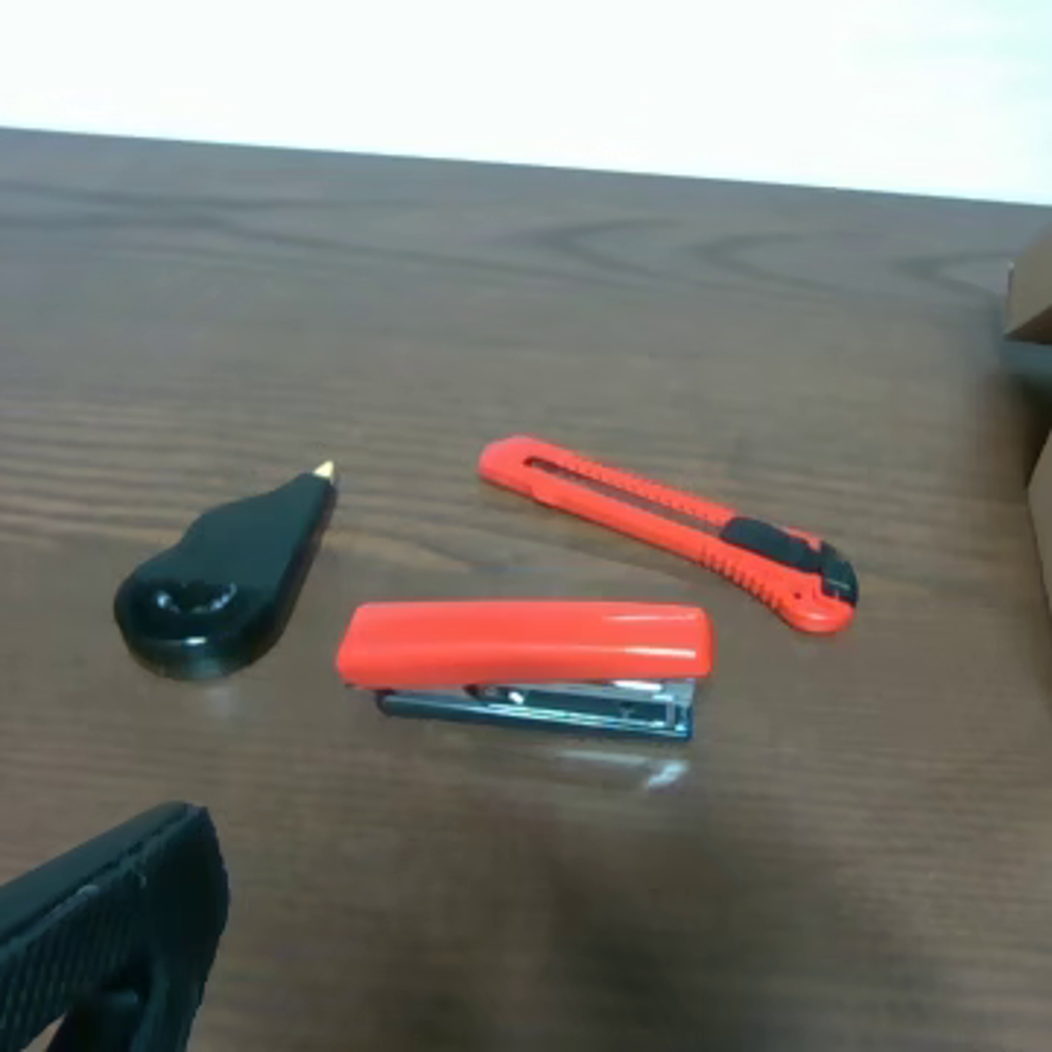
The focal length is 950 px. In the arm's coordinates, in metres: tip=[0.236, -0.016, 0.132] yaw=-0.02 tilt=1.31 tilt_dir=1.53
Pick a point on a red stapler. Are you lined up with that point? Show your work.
Red stapler: at (547, 661)
Going straight down, the gripper lands: below the picture
Gap right in the picture ≈ -0.020 m
Gap up in the picture ≈ 0.119 m
Picture right, in the arm's axes = (cos(yaw), sin(yaw)) = (cos(-0.02), sin(-0.02)) = (1.000, -0.020)
Picture up, in the arm's axes = (-sin(yaw), cos(yaw)) = (0.020, 1.000)
Move = gap right · picture right + gap up · picture up = -0.020 · (1.000, -0.020) + 0.119 · (0.020, 1.000) = (-0.018, 0.119) m
New position = tip + move = (0.236, -0.016) + (-0.018, 0.119) = (0.218, 0.103) m
Distance to move = √((-0.018)² + 0.119²) = 0.120 m
Lined up (within 0.02 m)? 0.120 ≥ 0.02, so no
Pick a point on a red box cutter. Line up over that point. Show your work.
Red box cutter: at (775, 559)
Going straight down, the gripper lands: below the picture
Gap right in the picture ≈ 0.050 m
Gap up in the picture ≈ 0.184 m
Picture right, in the arm's axes = (cos(yaw), sin(yaw)) = (cos(-0.02), sin(-0.02)) = (1.000, -0.020)
Picture up, in the arm's axes = (-sin(yaw), cos(yaw)) = (0.020, 1.000)
Move = gap right · picture right + gap up · picture up = 0.050 · (1.000, -0.020) + 0.184 · (0.020, 1.000) = (0.054, 0.183) m
New position = tip + move = (0.236, -0.016) + (0.054, 0.183) = (0.290, 0.167) m
Distance to move = √(0.054² + 0.183²) = 0.191 m
Lined up already (within 0.02 m)? 0.191 ≥ 0.02, so no
